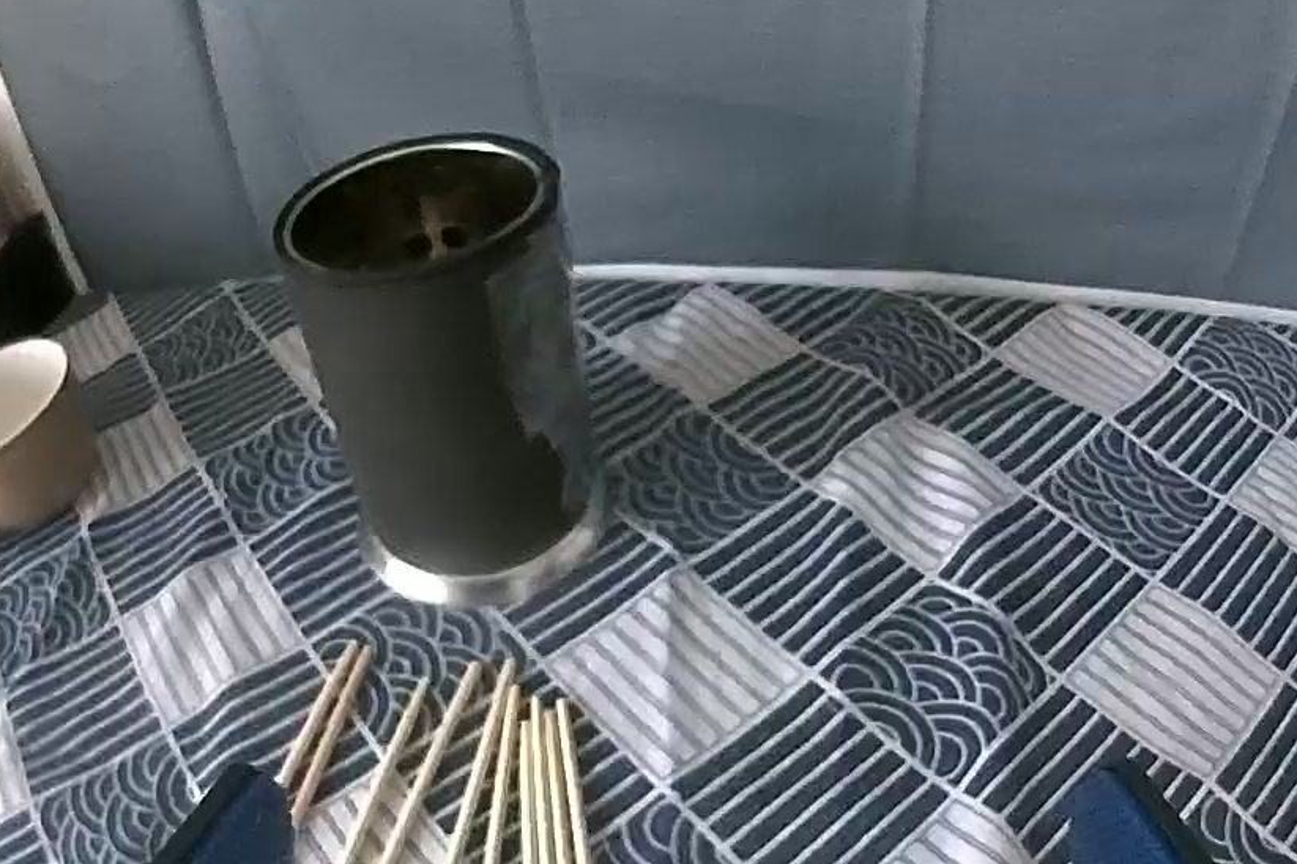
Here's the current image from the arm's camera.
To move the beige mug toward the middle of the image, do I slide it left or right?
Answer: right
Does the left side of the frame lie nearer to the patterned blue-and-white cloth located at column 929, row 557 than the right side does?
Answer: no
